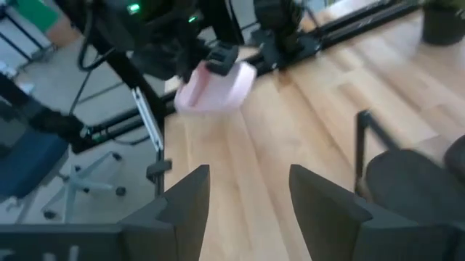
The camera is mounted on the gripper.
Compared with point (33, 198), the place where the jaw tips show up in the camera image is higher.
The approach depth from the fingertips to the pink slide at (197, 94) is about 346 millimetres.
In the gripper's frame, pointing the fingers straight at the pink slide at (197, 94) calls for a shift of 72 millimetres left and 35 millimetres down.
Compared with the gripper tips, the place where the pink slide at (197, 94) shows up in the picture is higher.
